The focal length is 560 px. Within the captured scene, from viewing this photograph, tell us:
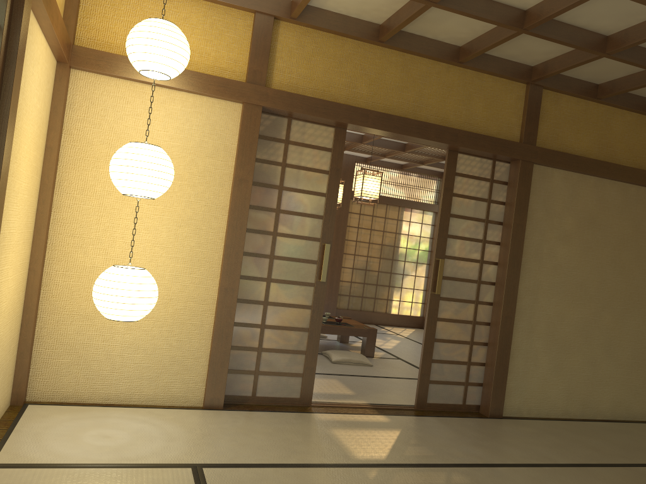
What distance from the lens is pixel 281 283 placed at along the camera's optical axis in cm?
436

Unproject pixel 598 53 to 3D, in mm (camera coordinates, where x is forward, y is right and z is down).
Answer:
(4053, 1995, -1364)

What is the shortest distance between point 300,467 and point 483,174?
2.99m

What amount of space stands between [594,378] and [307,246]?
3.02 metres

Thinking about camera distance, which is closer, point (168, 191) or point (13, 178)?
point (13, 178)

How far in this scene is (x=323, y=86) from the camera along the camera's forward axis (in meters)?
4.29

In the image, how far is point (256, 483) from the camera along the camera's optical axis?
113 inches

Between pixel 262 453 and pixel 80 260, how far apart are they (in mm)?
1772

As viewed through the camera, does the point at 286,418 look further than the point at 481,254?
No

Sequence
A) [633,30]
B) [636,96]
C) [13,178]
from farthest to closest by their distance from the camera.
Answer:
1. [636,96]
2. [633,30]
3. [13,178]

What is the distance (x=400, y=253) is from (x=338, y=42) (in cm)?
652

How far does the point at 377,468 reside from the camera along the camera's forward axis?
3281mm

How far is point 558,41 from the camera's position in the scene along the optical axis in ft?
12.9

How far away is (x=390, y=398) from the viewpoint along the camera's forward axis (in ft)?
16.3

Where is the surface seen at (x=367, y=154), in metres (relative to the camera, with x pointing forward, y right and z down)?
(9.22, 0.73, -1.45)

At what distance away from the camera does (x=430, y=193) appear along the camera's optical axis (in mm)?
10619

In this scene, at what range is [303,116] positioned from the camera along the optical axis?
424 cm

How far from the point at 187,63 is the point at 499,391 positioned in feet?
11.9

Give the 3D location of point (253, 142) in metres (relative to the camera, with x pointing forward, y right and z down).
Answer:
(4.08, -0.51, -0.72)

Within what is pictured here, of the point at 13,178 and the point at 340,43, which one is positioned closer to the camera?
the point at 13,178

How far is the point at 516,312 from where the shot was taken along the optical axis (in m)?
4.91

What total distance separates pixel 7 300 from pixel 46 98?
126cm

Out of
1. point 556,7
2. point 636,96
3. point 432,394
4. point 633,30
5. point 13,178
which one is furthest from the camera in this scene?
point 636,96
